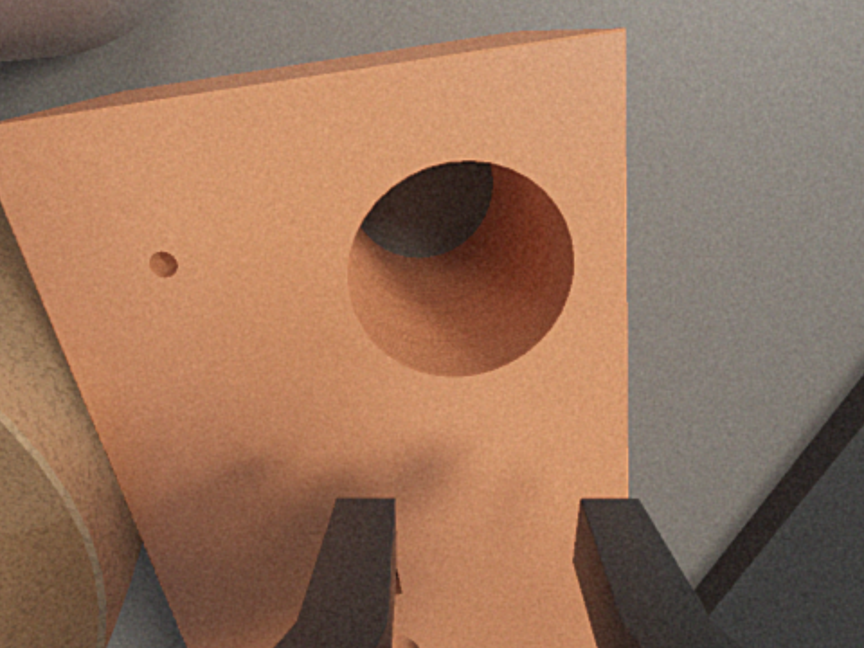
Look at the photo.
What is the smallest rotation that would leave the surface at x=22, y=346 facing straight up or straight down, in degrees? 88
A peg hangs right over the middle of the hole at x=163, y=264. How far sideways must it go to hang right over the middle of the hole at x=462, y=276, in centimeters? 5.3
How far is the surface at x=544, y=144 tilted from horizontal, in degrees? 0
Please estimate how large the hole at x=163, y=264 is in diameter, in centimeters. 0.5
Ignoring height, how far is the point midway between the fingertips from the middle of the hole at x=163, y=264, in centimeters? 6.5
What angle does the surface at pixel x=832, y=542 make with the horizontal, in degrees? 0
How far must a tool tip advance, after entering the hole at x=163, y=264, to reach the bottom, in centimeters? 0.6
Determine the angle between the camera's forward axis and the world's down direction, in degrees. 25
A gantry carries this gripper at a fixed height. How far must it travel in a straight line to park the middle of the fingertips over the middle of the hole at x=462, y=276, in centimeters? 3.3
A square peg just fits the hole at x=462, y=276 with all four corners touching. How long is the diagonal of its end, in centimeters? 4.3
